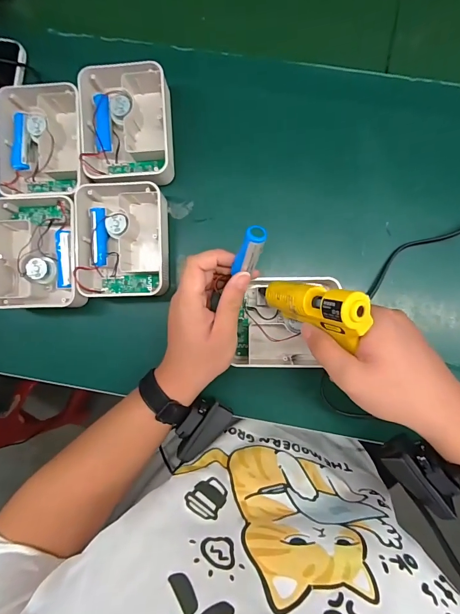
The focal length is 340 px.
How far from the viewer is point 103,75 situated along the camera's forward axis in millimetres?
396

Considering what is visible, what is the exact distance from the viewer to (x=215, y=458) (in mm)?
357

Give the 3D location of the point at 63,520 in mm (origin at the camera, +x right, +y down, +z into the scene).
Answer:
(-160, 206, 327)

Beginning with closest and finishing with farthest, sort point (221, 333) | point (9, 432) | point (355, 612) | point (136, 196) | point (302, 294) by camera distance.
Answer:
point (355, 612) < point (302, 294) < point (221, 333) < point (136, 196) < point (9, 432)

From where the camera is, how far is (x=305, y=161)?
0.43m

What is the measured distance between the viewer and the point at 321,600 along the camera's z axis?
222 mm

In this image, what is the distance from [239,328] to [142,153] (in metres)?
0.24

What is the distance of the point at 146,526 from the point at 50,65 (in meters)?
0.52

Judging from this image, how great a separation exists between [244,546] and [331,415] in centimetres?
18.2

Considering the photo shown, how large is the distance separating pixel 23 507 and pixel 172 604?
21.4 cm

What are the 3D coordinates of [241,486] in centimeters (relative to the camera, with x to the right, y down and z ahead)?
(1.1, 17.8, 33.6)

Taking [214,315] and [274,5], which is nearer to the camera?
[214,315]

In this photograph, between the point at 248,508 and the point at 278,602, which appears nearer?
the point at 278,602

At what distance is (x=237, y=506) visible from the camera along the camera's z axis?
31.3cm

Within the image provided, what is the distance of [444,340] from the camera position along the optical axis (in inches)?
15.69

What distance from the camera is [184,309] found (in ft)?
1.08

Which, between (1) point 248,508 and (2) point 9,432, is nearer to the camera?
(1) point 248,508

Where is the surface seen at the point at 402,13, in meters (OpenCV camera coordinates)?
(0.217, -0.369, 0.422)

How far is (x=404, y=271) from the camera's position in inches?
15.87

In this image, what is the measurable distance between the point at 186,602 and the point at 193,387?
171 mm

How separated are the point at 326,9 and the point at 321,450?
553mm

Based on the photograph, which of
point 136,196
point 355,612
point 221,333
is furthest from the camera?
point 136,196

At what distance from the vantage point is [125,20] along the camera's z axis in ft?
1.46
